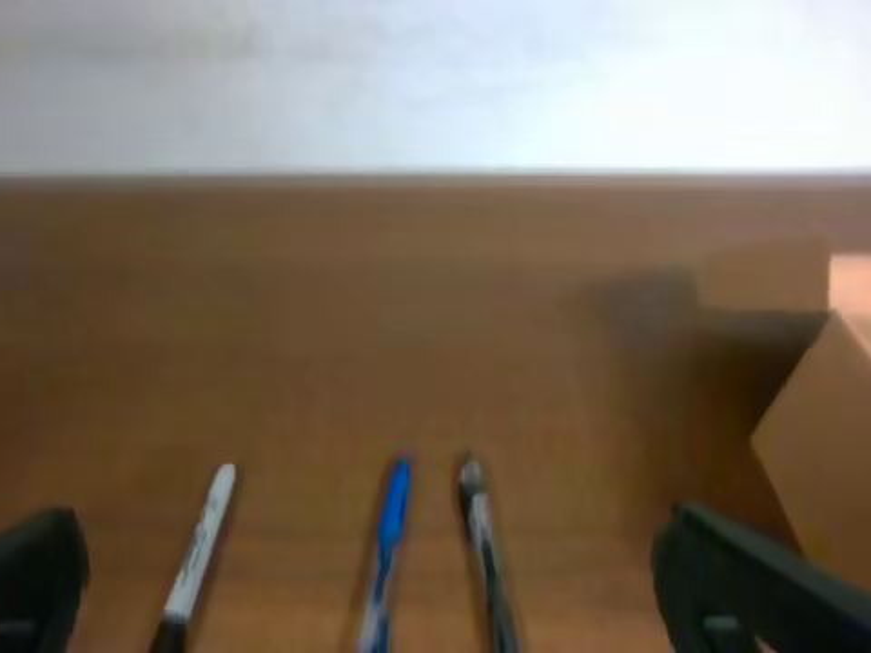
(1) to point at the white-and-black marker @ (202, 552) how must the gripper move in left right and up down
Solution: Left: 9.0 centimetres; down: 16.1 centimetres.
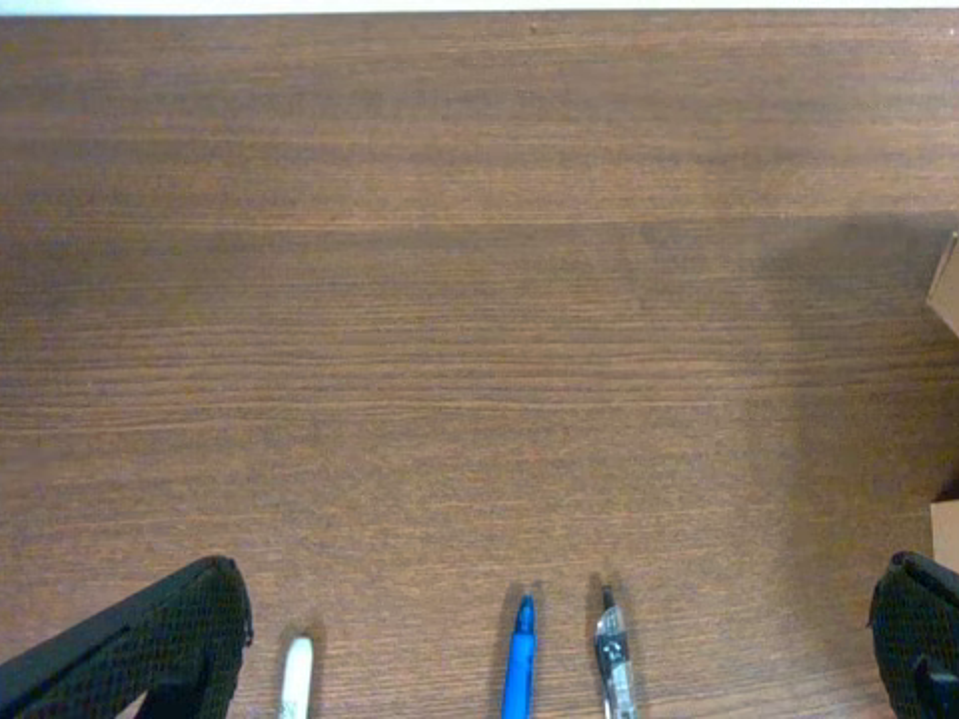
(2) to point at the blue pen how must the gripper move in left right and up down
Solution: Left: 2.3 centimetres; down: 17.9 centimetres.
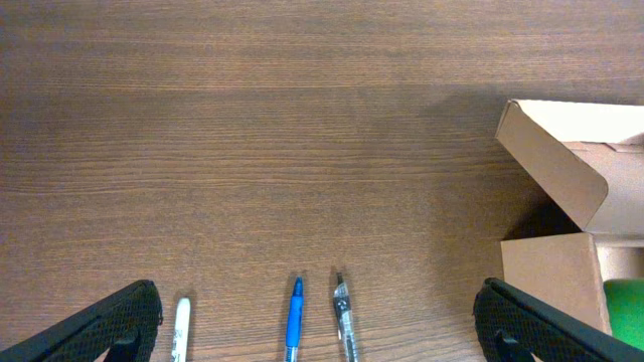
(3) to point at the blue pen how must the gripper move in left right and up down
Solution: Left: 2.4 centimetres; down: 16.3 centimetres.
